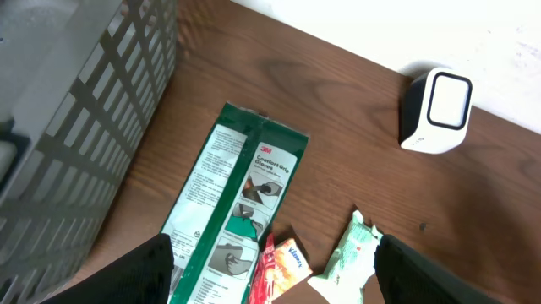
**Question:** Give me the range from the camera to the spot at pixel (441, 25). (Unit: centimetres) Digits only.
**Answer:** 41.0

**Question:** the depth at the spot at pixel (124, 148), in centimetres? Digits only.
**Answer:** 28.7

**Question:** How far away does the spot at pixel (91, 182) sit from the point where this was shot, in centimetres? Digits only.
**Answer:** 23.1

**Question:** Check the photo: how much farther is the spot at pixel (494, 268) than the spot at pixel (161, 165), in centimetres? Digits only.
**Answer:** 7.2

